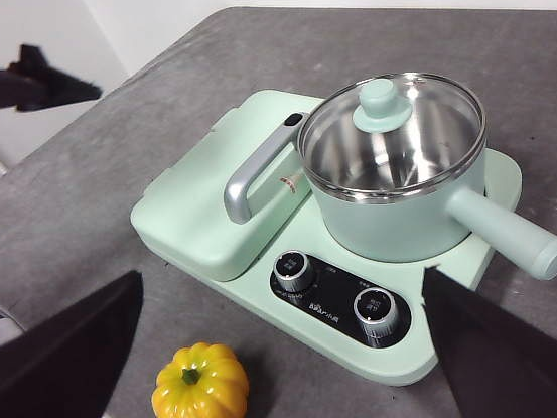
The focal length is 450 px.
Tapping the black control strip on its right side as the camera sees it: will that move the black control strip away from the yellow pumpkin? no
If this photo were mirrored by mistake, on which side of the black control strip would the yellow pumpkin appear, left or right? right
